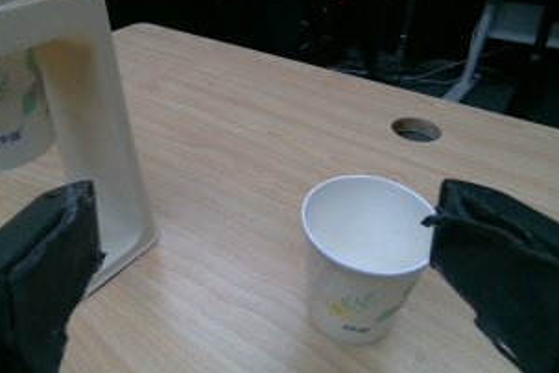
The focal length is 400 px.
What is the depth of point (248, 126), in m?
0.45
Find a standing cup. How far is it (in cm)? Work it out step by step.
Location: (366, 255)
Opposite edges: (368, 176), (368, 344)
Size in pixels = 344 - 176 = 168 px
Physical size ~ 9.9 cm
Depth = focal length * physical size / size in pixels = 400 * 9.9 / 168 = 23.6 cm
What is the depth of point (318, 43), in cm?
211.1
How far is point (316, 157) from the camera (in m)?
0.40
